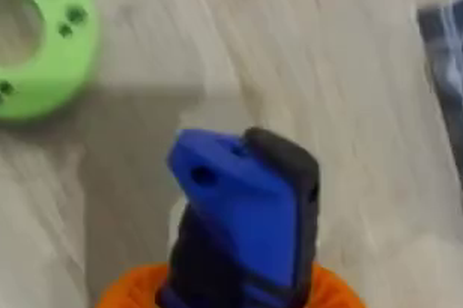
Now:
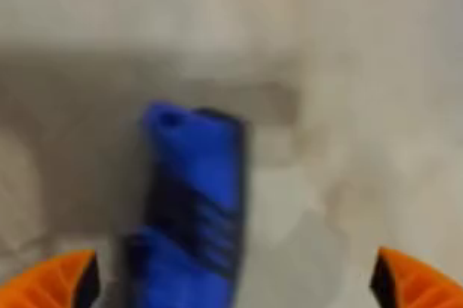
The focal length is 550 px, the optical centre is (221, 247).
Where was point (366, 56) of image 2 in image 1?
[347, 162]
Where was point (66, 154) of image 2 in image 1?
[124, 207]
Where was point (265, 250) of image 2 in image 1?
hidden
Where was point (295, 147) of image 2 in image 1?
hidden
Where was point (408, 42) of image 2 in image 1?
[380, 155]
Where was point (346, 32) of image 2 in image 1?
[334, 144]
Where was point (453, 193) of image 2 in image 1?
[407, 268]
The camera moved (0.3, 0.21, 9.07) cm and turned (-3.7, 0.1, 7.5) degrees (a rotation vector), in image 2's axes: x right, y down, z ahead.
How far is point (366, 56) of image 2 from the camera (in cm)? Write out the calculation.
Match in image 1: (347, 162)
Lens distortion: small
Without the rotation = (347, 162) rotated by (3.7, -0.1, -7.5) degrees = (333, 109)
Disparity in y = 109 − 56 = 53 px
Pixels from centre = 109 − 247 = -138 px
Depth = (focal length × move down − pixels from centre × move ahead) / disparity = (550 × 0.21 − (-138) × 9.07) / 53 = (115.5 − (-1251.66)) / 53 = 1367.16 / 53 = 25.8 cm
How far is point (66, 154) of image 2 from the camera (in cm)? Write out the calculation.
Match in image 1: (124, 207)
Lens distortion: small
Without the rotation = (124, 207) rotated by (3.7, -0.1, -7.5) degrees = (116, 184)
Disparity in x = 116 − 66 = 50 px
Pixels from centre = 116 − 221 = -105 px
Depth = (focal length × move right − pixels from centre × move ahead) / disparity = (550 × 0.3 − (-105) × 9.07) / 50 = (165 − (-952.35)) / 50 = 1117.35 / 50 = 22.3 cm
